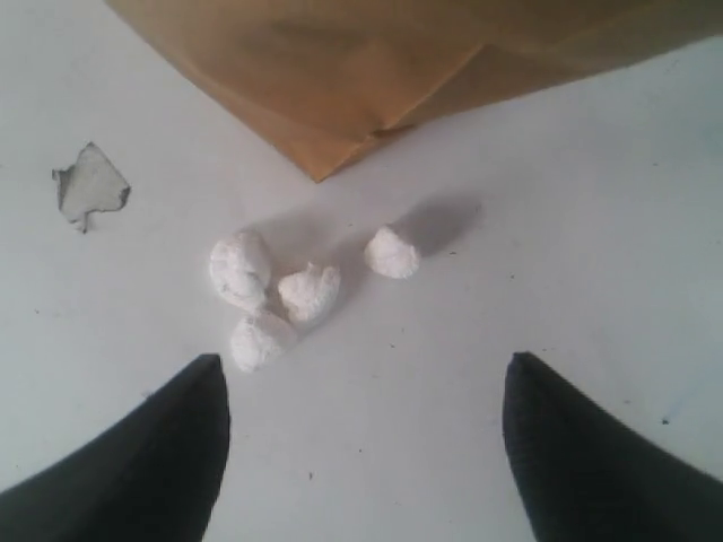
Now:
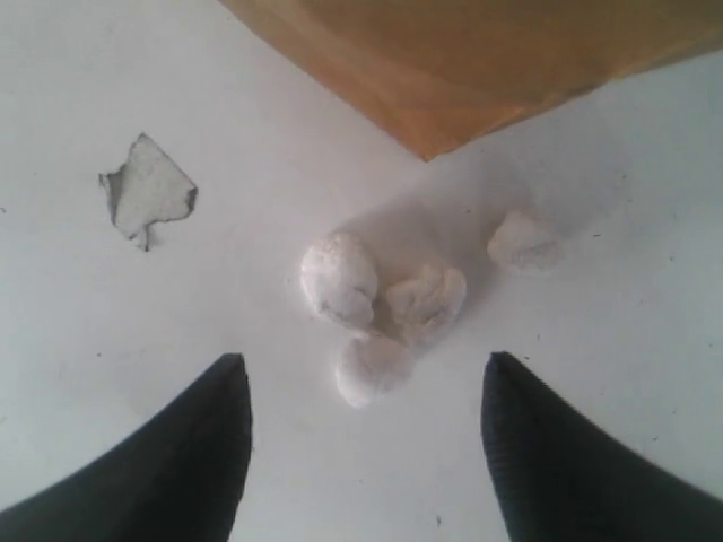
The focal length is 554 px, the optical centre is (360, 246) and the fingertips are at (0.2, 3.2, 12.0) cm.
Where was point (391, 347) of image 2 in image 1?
[278, 325]
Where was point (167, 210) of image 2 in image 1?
[105, 203]
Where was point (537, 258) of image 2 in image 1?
[401, 265]
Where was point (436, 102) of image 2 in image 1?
[307, 134]
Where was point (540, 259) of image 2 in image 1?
[404, 267]
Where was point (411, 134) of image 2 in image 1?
[303, 161]
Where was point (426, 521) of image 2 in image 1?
[299, 474]
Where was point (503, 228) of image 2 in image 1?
[375, 240]
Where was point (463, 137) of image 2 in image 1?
[333, 165]
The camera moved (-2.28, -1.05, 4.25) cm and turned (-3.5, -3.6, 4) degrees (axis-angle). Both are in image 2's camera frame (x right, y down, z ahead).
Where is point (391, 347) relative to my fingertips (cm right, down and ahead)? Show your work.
In image 1: (278, 325)
Lens distortion: small
With the camera's turn undone = (278, 325) rotated by (3.5, 3.6, -4) degrees = (318, 295)
Parallax in x = 318 − 391 = -73 px
Pixels from centre = 318 − 360 = -42 px
Depth = (focal length × move right − pixels from centre × move ahead) ÷ parallax = (554 × (-2.28) − (-42) × 4.25) ÷ (-73) = (-1263.12 − (-178.5)) ÷ (-73) = -1084.62 ÷ (-73) = 14.9 cm
Right of the camera = (x − centre x) × depth ÷ focal length = (391 − 360) × 14.9 ÷ 554 = 0.8 cm
Down from the camera = (y − centre y) × depth ÷ focal length = (347 − 246) × 14.9 ÷ 554 = 2.7 cm
From the fingertips = (right, down, depth) − fingertips = (0.8, 2.7, 14.9) − (0.2, 3.2, 12.0) = (0.6, -0.5, 2.9) cm
Between the fingers? no
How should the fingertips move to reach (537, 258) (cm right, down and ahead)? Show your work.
In image 1: (401, 265)
Lens distortion: small
With the camera's turn undone = (401, 265) rotated by (3.5, 3.6, -4) degrees = (436, 227)
Parallax in x = 436 − 537 = -101 px
Pixels from centre = 436 − 360 = 76 px
Depth = (focal length × move right − pixels from centre × move ahead) ÷ parallax = (554 × (-2.28) − 76 × 4.25) ÷ (-101) = (-1263.12 − 323) ÷ (-101) = -1586.12 ÷ (-101) = 15.7 cm
Right of the camera = (x − centre x) × depth ÷ focal length = (537 − 360) × 15.7 ÷ 554 = 5.0 cm
Down from the camera = (y − centre y) × depth ÷ focal length = (258 − 246) × 15.7 ÷ 554 = 0.3 cm
From the fingertips = (right, down, depth) − fingertips = (5.0, 0.3, 15.7) − (0.2, 3.2, 12.0) = (4.8, -2.9, 3.7) cm
Between the fingers? no
